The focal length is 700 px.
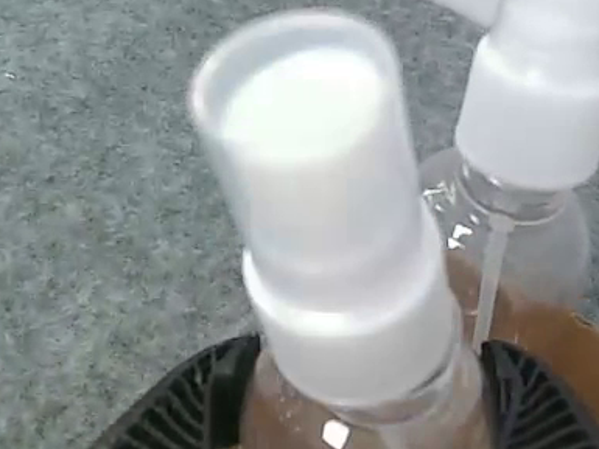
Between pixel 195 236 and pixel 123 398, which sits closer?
pixel 123 398

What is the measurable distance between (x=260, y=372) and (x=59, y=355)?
0.377 ft

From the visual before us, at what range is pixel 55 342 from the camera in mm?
207

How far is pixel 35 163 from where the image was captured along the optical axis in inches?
9.54

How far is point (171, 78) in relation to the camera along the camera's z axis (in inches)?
10.57

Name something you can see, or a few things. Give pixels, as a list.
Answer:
- bottle (349, 432)

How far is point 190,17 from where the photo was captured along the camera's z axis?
0.286 meters

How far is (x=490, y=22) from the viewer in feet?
0.980

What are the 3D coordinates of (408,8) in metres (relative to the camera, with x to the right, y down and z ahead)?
(0.047, -0.094, 0.303)

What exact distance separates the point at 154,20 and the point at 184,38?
14 mm

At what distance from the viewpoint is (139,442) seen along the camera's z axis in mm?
95

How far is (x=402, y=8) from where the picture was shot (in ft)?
0.993

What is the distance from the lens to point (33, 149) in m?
0.245

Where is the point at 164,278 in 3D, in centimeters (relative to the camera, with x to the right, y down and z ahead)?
(-4.1, 1.7, 22.1)

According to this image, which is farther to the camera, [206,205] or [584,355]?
[206,205]

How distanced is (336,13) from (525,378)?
220 mm

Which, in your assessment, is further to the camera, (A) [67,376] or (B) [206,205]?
(B) [206,205]
